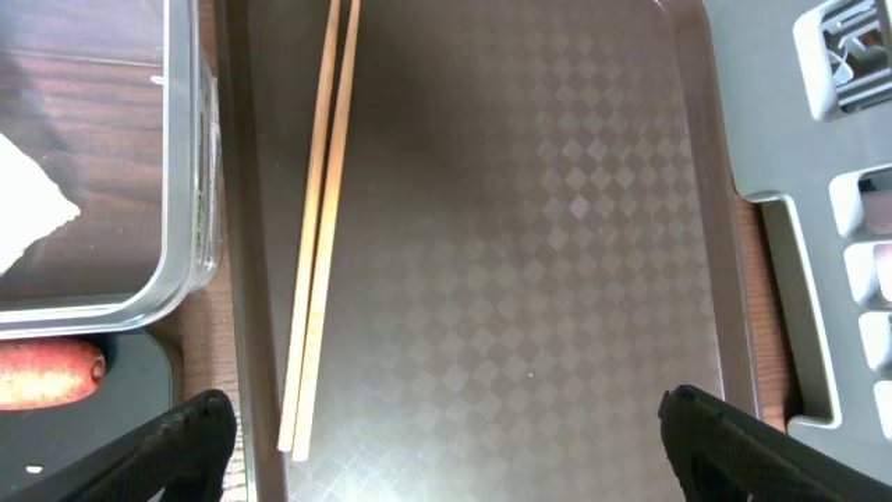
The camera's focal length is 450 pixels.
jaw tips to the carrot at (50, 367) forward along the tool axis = 7 cm
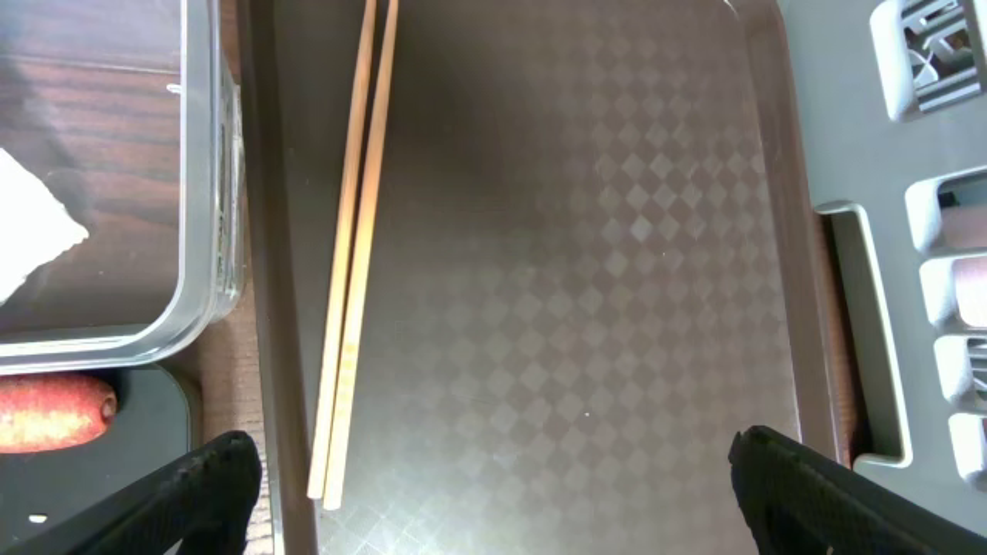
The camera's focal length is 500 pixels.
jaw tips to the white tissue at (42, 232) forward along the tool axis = 11 cm
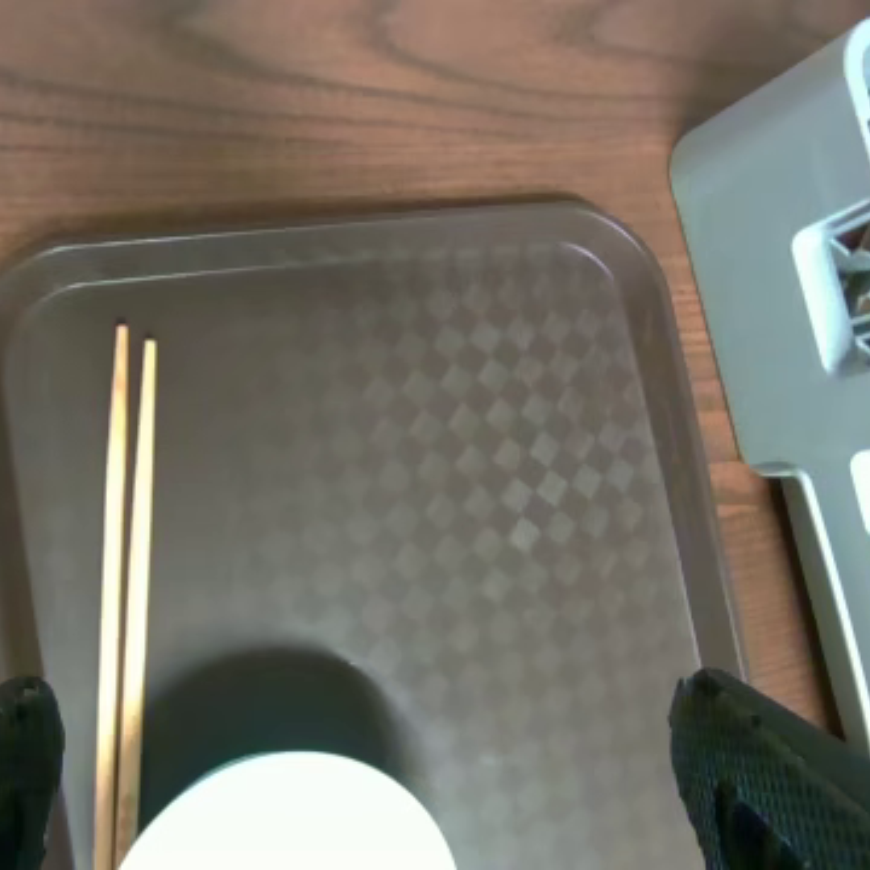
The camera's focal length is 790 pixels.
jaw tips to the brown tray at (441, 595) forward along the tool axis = 19 cm
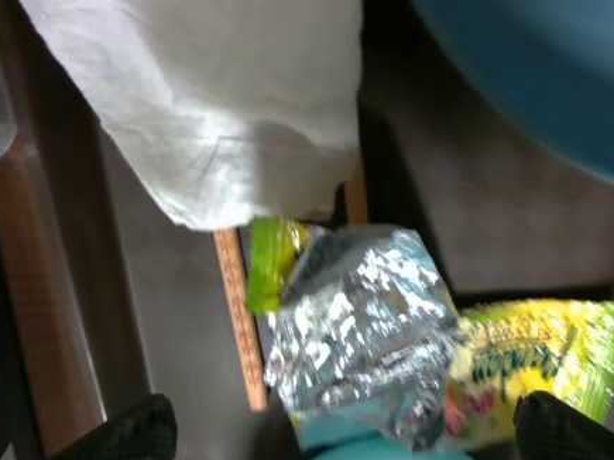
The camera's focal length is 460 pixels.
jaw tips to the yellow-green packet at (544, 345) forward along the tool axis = 7 cm
